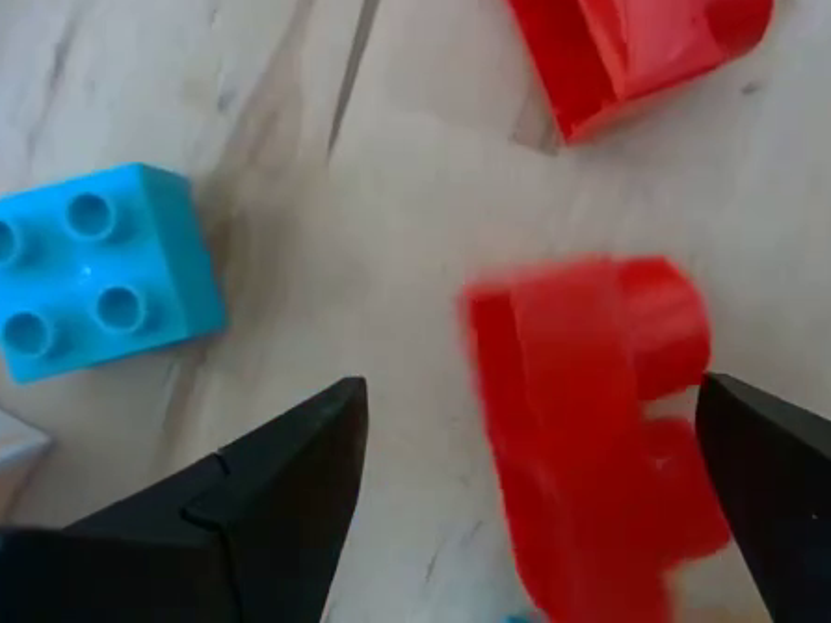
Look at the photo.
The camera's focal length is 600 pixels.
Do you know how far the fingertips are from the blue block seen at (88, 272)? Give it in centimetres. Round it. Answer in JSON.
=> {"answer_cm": 8}
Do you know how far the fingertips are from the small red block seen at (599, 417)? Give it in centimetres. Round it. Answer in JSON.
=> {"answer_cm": 2}
